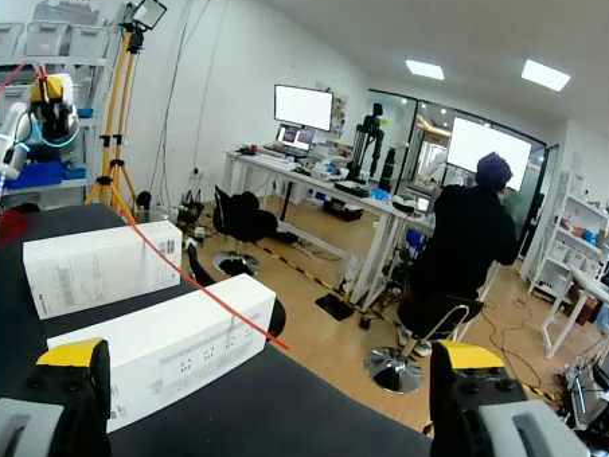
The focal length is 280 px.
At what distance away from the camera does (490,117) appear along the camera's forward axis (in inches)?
178.68

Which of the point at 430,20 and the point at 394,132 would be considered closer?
the point at 430,20

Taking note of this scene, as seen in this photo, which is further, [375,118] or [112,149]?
[375,118]

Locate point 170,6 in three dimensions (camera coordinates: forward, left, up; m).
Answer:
(1.794, 1.169, 2.075)

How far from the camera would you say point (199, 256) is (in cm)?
213.3

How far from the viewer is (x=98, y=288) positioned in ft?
1.16

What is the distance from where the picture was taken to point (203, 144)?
9.381 feet

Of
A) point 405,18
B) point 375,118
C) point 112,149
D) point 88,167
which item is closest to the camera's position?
point 88,167

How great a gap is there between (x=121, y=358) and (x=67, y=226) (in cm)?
57.9

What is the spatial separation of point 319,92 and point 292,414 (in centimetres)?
236.8

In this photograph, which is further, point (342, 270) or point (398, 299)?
point (342, 270)

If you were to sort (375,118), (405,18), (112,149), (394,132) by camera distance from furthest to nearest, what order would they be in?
(394,132) → (375,118) → (405,18) → (112,149)

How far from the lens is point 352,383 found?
1292mm

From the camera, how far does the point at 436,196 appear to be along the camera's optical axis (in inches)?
68.81

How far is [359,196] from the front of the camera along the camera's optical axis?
5.982ft

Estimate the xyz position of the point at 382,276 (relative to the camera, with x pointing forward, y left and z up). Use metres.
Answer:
(2.236, -0.641, -0.387)

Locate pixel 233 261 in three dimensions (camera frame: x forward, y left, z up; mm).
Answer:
(2101, 539, -253)

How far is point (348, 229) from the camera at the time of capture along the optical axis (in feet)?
12.04

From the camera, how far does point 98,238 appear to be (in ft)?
1.17

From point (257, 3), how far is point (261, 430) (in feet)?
12.33

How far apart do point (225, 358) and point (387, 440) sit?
24.4 cm

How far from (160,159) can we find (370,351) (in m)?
2.46

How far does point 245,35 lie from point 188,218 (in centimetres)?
220.7
